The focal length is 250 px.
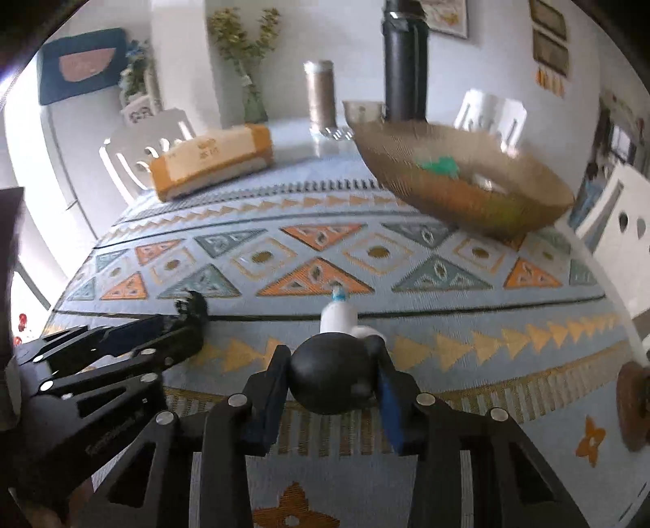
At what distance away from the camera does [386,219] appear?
23.7 centimetres

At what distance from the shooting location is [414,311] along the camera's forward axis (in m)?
0.160

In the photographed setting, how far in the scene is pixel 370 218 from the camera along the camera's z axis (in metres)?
0.239

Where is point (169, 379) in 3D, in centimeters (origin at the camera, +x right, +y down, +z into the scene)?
(-10.4, 6.0, 13.3)

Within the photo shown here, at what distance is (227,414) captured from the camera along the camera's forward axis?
6.8 centimetres

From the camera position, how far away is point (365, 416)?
4.59 inches

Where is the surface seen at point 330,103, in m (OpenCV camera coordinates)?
(0.008, -0.442, 0.479)

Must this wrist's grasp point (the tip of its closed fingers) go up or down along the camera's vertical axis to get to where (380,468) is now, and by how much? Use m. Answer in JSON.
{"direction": "down", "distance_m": 0.051}

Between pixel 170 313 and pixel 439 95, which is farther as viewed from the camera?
pixel 439 95

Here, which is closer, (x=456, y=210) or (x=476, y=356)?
(x=476, y=356)

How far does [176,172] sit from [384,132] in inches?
11.75

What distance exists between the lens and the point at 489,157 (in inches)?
10.77

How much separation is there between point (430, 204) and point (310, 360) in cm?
15.8

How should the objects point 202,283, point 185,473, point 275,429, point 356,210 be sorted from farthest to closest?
point 356,210, point 202,283, point 275,429, point 185,473

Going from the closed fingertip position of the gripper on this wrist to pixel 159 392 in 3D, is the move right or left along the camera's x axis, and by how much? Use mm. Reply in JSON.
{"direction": "left", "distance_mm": 68}

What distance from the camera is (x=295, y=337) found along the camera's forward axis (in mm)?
153

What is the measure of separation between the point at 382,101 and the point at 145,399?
1064 millimetres

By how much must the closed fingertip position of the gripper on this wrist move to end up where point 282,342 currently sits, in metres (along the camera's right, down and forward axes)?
(-0.029, -0.003, 0.021)

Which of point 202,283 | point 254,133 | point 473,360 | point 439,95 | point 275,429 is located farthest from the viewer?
point 439,95

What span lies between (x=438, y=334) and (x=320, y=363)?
3.46 inches

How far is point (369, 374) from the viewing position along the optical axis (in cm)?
9.9

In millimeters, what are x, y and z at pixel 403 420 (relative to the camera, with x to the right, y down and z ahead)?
(24, 42, 70)

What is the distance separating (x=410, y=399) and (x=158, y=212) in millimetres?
393

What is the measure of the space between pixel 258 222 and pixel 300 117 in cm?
74.5

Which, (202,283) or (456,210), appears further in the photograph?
(202,283)

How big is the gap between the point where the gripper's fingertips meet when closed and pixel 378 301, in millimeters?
58

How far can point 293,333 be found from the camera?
0.508 ft
